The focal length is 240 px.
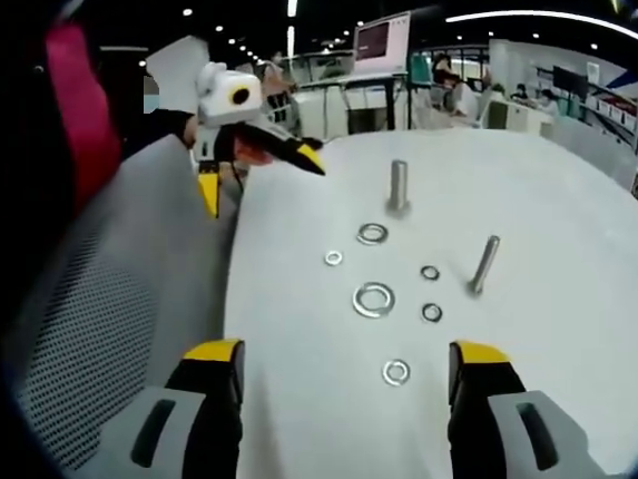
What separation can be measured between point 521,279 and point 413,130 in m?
0.565

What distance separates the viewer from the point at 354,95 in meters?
1.787

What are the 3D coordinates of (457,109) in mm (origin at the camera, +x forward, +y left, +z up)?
(1747, -1306, 1269)

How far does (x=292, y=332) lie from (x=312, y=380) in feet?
0.145

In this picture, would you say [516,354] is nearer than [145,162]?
Yes

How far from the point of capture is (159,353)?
147 mm

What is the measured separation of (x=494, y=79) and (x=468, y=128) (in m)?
4.135

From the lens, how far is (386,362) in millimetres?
145

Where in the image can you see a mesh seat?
(106,303)

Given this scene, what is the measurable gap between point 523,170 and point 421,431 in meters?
0.531

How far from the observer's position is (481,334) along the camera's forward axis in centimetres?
14.2

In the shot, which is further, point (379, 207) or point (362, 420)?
point (379, 207)

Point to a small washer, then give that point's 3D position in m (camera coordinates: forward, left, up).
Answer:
(394, 372), at (0.138, -0.050, -0.092)

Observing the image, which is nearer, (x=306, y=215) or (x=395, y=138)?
(x=306, y=215)

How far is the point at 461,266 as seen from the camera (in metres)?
0.199

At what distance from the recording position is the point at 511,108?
219.8 cm

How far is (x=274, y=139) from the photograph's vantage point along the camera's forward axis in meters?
0.285

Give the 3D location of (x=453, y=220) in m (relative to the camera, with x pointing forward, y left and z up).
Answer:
(0.257, -0.165, 0.025)

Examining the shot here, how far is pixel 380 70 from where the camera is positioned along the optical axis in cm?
66.7
